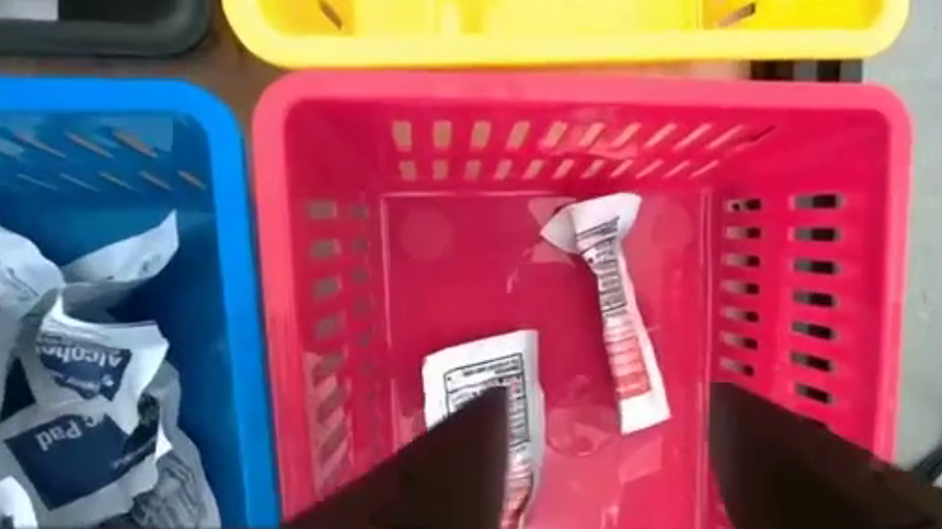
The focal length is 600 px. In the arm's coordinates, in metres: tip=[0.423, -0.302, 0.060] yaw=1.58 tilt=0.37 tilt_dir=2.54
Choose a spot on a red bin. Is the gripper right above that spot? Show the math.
Red bin: at (287, 301)
Going straight down, the gripper lands at: (547, 363)
Gap right in the image ≈ -0.053 m
Gap up in the image ≈ 0.019 m
Image right, in the arm's axes = (cos(yaw), sin(yaw)) = (cos(1.58), sin(1.58)) = (-0.009, 1.000)
Image up, in the arm's axes = (-sin(yaw), cos(yaw)) = (-1.000, -0.009)
Move = gap right * image right + gap up * image up = -0.053 * (-0.009, 1.000) + 0.019 * (-1.000, -0.009) = (-0.019, -0.053) m
New position = tip + move = (0.423, -0.302) + (-0.019, -0.053) = (0.404, -0.355) m
Length of the move = sqrt((-0.019)^2 + (-0.053)^2) = 0.056 m
Lined up (within 0.02 m)? 0.056 >= 0.02, so no
